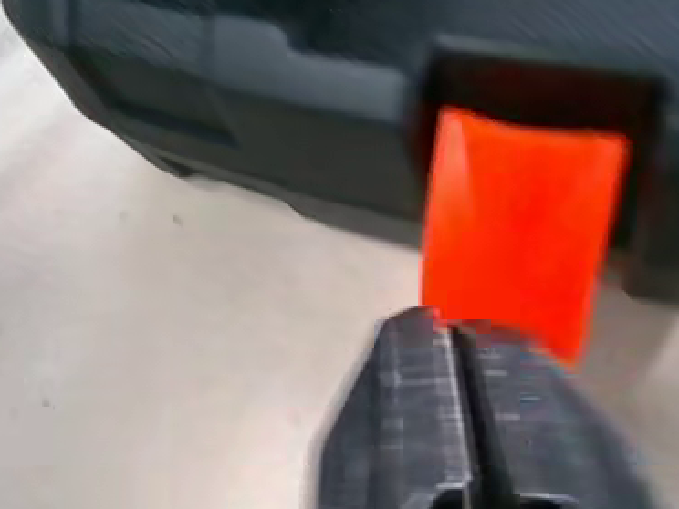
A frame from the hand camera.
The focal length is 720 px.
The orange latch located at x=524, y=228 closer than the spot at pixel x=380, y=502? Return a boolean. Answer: false
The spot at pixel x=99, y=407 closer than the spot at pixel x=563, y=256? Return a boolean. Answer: false
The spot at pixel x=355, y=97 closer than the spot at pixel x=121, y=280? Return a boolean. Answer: true
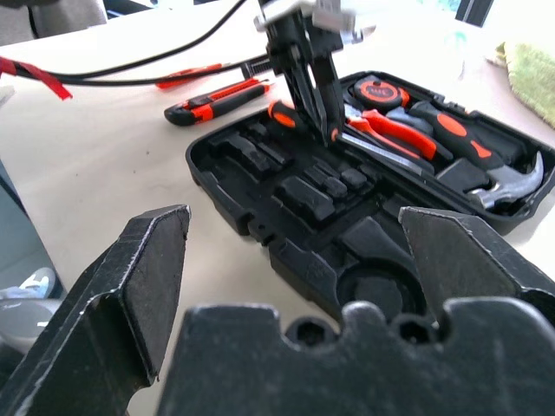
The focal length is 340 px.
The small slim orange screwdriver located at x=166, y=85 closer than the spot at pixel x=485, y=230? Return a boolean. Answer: false
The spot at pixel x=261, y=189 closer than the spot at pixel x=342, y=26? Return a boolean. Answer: false
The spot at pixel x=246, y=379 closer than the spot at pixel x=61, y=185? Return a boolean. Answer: true
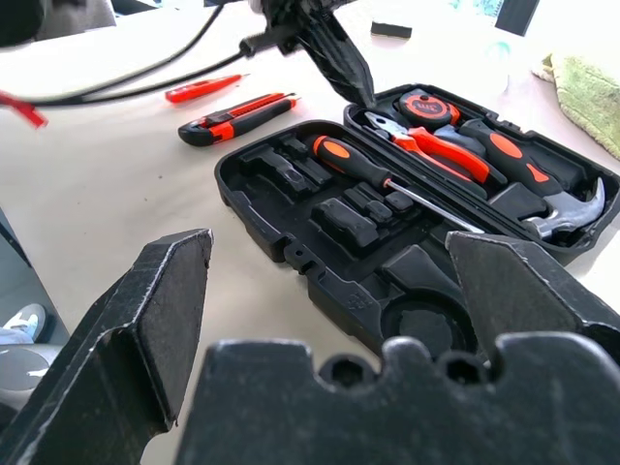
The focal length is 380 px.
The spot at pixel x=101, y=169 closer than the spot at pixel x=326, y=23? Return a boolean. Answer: false
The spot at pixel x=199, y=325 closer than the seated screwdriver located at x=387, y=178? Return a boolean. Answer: true
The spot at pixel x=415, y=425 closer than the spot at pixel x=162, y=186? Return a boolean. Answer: true
